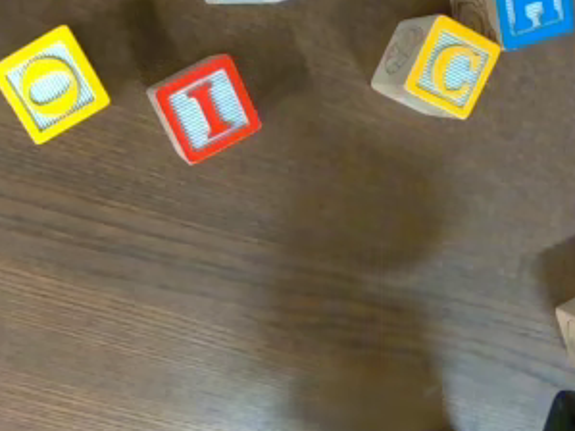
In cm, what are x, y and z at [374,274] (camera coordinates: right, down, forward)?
(3.8, 2.6, 28.8)

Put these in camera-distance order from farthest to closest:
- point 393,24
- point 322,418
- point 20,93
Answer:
point 322,418
point 393,24
point 20,93

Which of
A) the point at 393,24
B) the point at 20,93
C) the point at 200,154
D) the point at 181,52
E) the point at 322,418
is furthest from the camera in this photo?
the point at 322,418

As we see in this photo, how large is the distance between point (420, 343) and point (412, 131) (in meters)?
0.099

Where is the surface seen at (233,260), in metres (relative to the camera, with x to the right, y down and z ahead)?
(-0.024, 0.019, 0.268)

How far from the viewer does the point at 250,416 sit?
0.286 metres

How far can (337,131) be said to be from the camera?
10.59 inches

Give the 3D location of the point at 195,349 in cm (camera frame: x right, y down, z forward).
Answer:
(-4.1, 5.9, 27.1)

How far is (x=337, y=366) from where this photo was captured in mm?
293

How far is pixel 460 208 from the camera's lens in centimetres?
29.4

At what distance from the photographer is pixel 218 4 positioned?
243 millimetres

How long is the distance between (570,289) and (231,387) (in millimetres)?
169

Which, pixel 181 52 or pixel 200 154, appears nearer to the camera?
pixel 200 154

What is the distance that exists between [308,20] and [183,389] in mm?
166

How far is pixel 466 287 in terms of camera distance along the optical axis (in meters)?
0.304

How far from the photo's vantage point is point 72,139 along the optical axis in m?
0.237

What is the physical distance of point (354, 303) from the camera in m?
0.289

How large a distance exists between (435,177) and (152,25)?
0.138 m

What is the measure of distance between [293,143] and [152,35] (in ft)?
0.236

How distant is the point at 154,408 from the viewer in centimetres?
27.2

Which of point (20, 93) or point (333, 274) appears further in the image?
point (333, 274)

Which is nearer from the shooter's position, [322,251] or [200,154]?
[200,154]

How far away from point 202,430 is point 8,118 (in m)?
0.160
